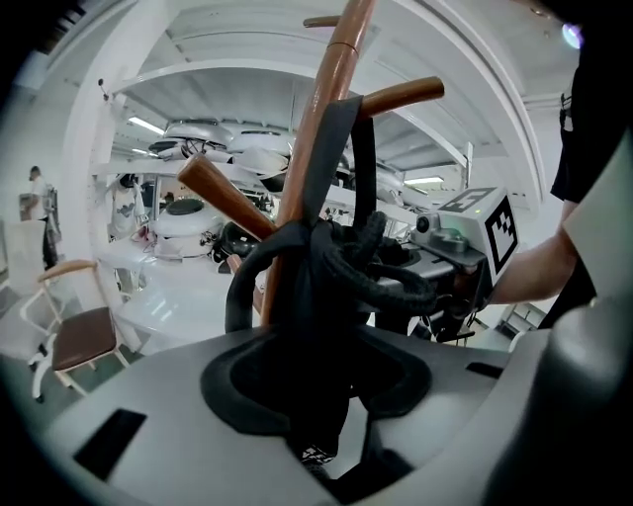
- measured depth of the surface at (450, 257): 11 cm
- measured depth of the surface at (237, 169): 40 cm
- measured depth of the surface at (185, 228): 54 cm
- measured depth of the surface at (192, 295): 45 cm
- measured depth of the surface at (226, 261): 65 cm
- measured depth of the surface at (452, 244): 11 cm
